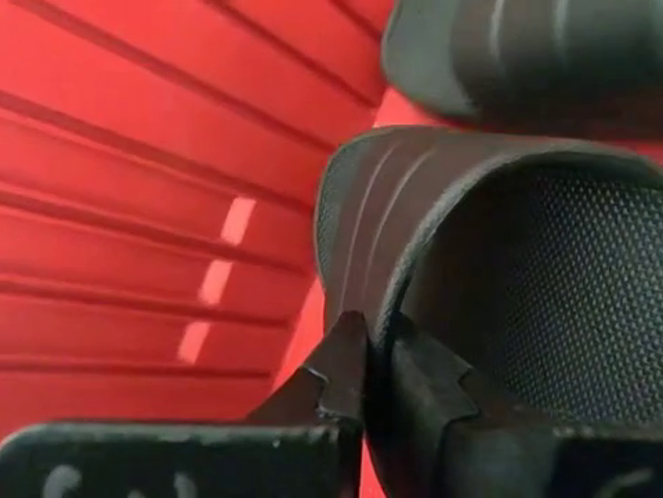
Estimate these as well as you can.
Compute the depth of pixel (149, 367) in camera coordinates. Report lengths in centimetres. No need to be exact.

Pixel (149, 367) is at a depth of 20 centimetres.

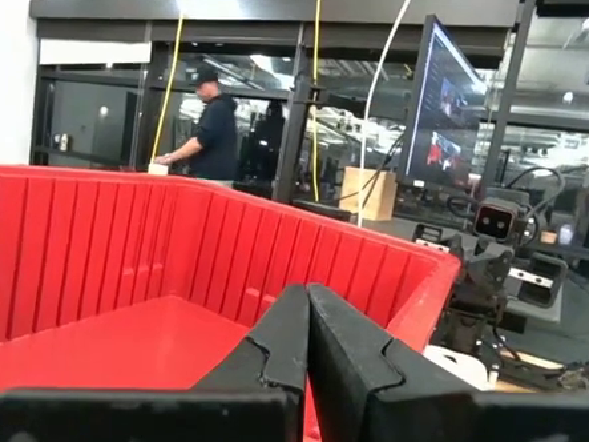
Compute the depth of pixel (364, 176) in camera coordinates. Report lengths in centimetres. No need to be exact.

Pixel (364, 176) is at a depth of 140 centimetres.

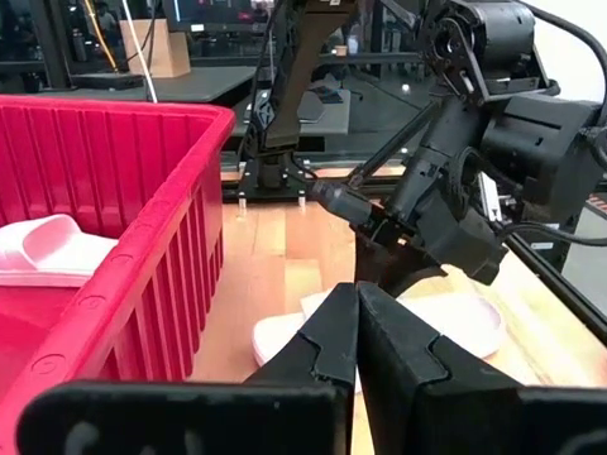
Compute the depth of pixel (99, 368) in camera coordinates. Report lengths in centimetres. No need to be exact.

Pixel (99, 368) is at a depth of 14 centimetres.

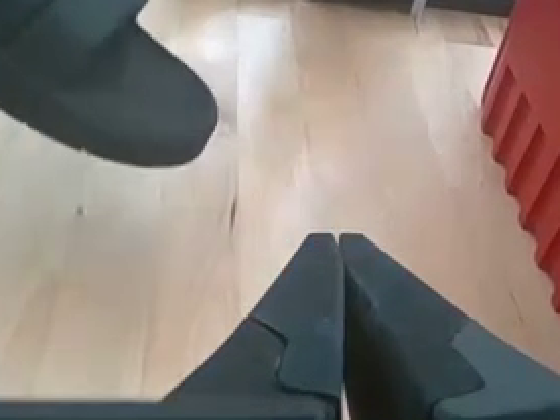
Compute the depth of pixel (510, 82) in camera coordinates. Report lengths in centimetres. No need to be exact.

Pixel (510, 82) is at a depth of 46 centimetres.

